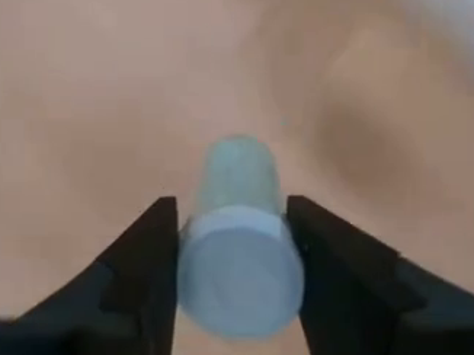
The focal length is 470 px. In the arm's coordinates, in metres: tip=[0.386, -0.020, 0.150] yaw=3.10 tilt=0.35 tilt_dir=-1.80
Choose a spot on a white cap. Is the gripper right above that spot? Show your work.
White cap: at (242, 268)
Where the gripper would land: (236, 229)
Offset right in the picture ≈ -0.003 m
Offset up in the picture ≈ -0.003 m
Picture right, in the arm's axes = (cos(yaw), sin(yaw)) = (cos(3.10), sin(3.10)) = (-0.999, 0.042)
Picture up, in the arm's axes = (-sin(yaw), cos(yaw)) = (-0.042, -0.999)
Move = offset right · picture right + offset up · picture up = -0.003 · (-0.999, 0.042) + (-0.003) · (-0.042, -0.999) = (0.003, 0.003) m
Target = tip + move = (0.386, -0.020) + (0.003, 0.003) = (0.389, -0.017) m
Distance to move = √(0.003² + 0.003²) = 0.004 m
Lined up (within 0.02 m)? 0.004 < 0.02, so yes
